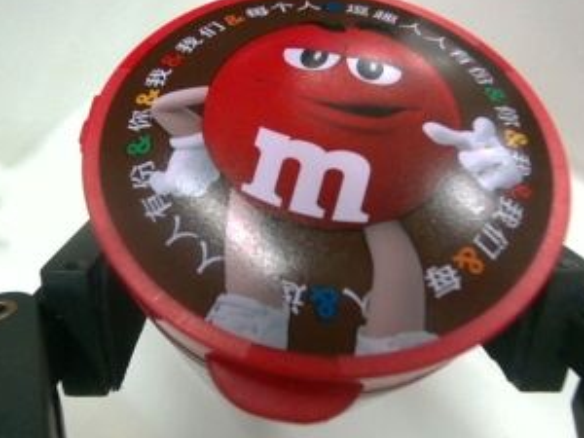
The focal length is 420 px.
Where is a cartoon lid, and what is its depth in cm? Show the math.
Location: (324, 168)
Endpoints: (84, 172), (565, 172)
Apparent size = 565 - 84 = 481 px
Actual size ≈ 8.1 cm
Depth = focal length × actual size / apparent size = 420 × 8.1 / 481 = 7.1 cm
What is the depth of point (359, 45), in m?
0.084
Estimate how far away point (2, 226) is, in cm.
17.8
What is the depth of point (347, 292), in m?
0.060
